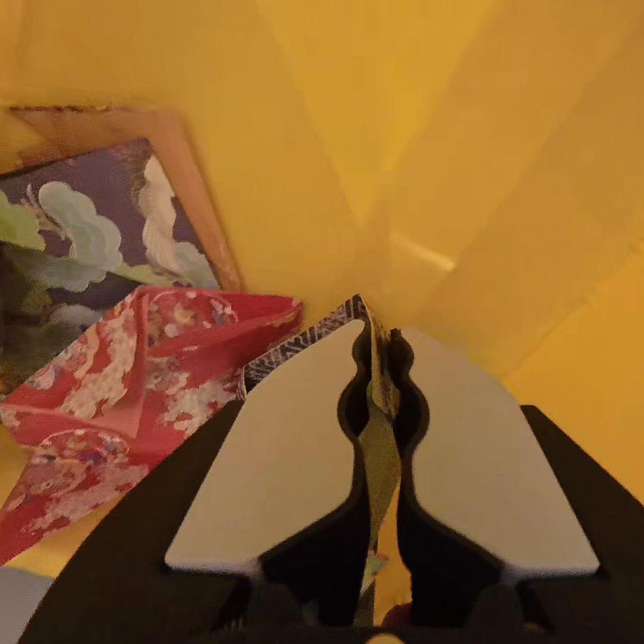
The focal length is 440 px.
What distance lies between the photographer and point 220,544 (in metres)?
0.07

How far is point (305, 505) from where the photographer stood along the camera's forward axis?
70 millimetres

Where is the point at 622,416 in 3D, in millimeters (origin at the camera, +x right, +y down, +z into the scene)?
(93, 30, 120)

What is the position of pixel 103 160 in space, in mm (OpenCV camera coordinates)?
(-56, -41, 132)

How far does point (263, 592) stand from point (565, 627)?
40mm

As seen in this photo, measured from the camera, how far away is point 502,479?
71 millimetres

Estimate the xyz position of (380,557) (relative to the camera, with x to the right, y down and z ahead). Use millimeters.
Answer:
(26, 103, 177)

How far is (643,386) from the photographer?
0.12 metres

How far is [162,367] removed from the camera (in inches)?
6.08

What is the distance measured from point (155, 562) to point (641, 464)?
12.3 centimetres

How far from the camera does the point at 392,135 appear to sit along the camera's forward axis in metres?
0.14

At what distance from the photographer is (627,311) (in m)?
0.14

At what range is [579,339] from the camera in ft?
0.48

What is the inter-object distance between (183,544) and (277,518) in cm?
1.4

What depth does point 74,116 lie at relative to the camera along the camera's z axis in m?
0.14
